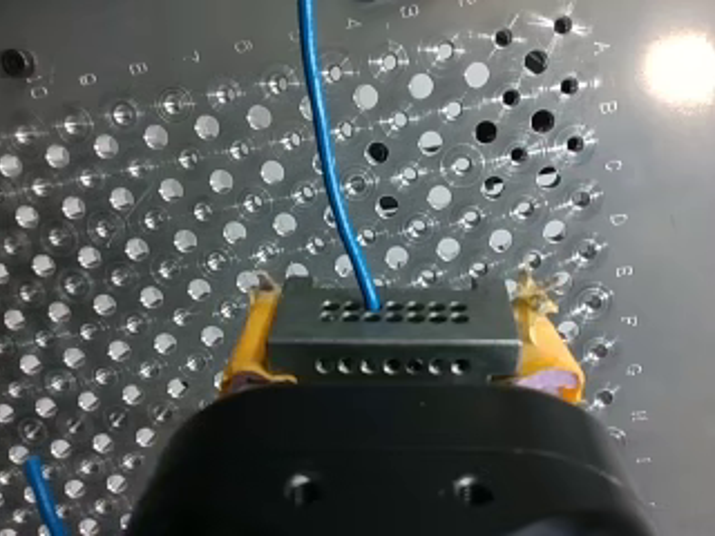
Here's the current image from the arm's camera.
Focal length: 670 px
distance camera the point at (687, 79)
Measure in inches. Somewhere near 9 inches.
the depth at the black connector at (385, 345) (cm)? Maybe 11 centimeters.
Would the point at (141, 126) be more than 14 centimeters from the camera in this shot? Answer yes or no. yes
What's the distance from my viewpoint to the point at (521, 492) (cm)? Somewhere near 7 centimeters.
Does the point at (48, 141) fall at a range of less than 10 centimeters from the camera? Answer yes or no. no
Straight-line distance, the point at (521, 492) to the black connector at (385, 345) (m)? Looks like 0.04 meters.
